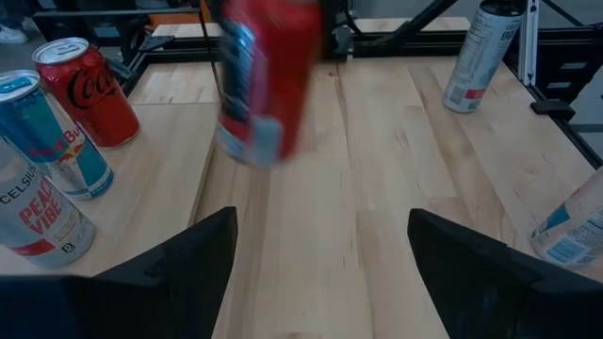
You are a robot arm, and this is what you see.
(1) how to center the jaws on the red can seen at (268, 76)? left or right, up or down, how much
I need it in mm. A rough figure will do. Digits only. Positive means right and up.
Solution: -31, 47
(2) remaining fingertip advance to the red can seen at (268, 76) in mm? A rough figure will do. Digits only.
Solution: 93
